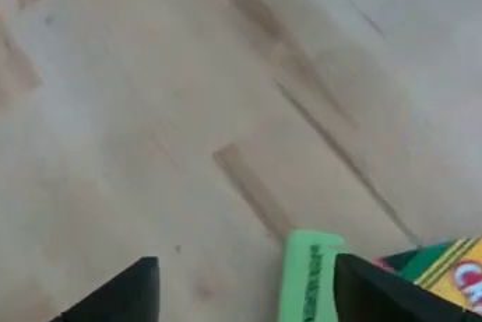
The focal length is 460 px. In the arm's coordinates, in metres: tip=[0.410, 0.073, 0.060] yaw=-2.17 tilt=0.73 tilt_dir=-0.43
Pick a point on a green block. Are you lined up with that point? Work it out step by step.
Green block: pixel (303, 314)
Where the gripper would land, going straight down: (267, 316)
Error right in the image ≈ 0.014 m
Error up in the image ≈ 0.000 m
Image right, in the arm's axes = (cos(yaw), sin(yaw)) = (cos(-2.17), sin(-2.17)) = (-0.564, -0.826)
Image up, in the arm's axes = (-sin(yaw), cos(yaw)) = (0.826, -0.564)
Move = error right · image right + error up · image up = 0.014 · (-0.564, -0.826) + 0.000 · (0.826, -0.564) = (-0.008, -0.012) m
Target = tip + move = (0.410, 0.073) + (-0.008, -0.012) = (0.402, 0.061) m
Length of the move = √((-0.008)² + (-0.012)²) = 0.014 m
Lined up (within 0.02 m)? 0.014 < 0.02, so yes
